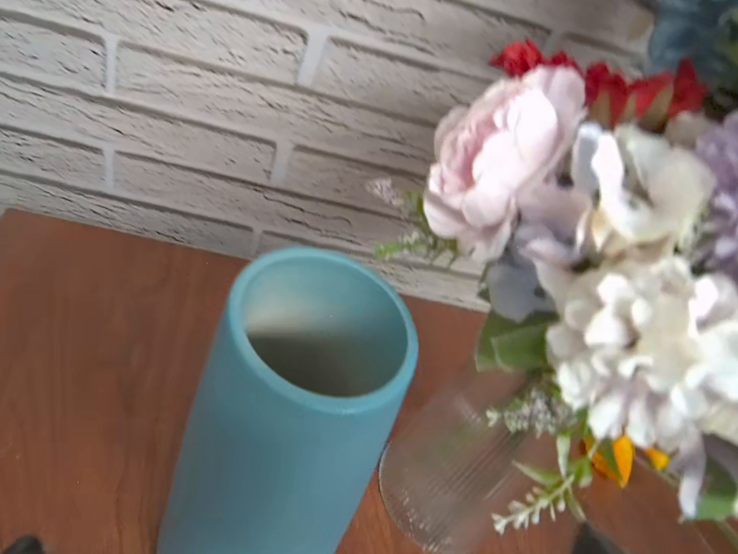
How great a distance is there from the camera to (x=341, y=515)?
22.4 centimetres

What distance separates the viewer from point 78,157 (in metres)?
0.435

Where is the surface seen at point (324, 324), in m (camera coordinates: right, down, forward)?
(-0.020, 0.019, 0.225)

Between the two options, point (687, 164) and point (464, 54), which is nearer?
point (687, 164)

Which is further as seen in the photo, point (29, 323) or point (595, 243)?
point (29, 323)

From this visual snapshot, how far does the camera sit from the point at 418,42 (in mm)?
393

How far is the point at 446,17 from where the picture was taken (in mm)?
382

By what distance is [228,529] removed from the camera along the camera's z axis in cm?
22.4

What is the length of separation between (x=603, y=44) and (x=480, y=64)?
8.8 cm

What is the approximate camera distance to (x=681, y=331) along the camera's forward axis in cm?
12.6

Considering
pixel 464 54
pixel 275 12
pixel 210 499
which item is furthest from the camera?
pixel 464 54

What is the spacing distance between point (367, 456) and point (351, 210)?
0.317 m

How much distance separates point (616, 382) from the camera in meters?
0.141

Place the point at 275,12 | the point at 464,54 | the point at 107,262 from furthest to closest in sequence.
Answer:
the point at 107,262
the point at 464,54
the point at 275,12

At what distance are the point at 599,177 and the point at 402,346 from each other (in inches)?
3.33

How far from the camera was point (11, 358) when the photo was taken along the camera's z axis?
0.358 meters

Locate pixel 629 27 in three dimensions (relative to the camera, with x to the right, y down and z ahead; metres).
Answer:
(0.185, -0.169, 0.397)

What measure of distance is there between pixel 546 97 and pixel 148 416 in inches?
12.62

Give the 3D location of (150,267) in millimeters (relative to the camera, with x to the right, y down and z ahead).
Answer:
(-195, -8, 450)

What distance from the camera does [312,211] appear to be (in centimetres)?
49.1

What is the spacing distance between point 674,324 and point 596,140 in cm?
6.0

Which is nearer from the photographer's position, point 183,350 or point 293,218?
point 183,350

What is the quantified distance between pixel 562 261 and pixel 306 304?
101 millimetres
